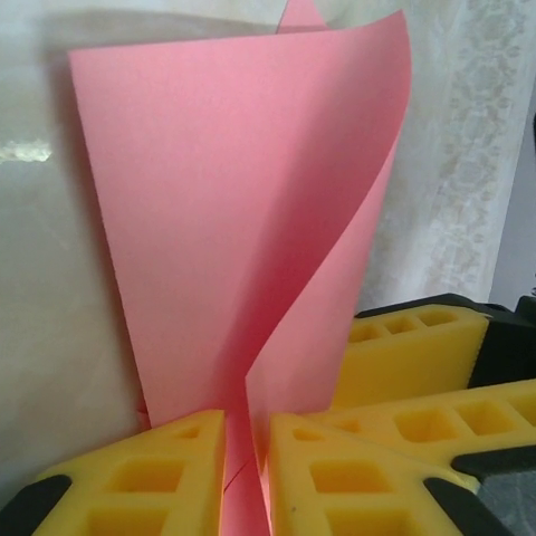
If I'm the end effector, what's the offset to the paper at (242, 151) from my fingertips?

0.1 centimetres to the left, 5.5 centimetres up and 1.8 centimetres forward to reach the paper.

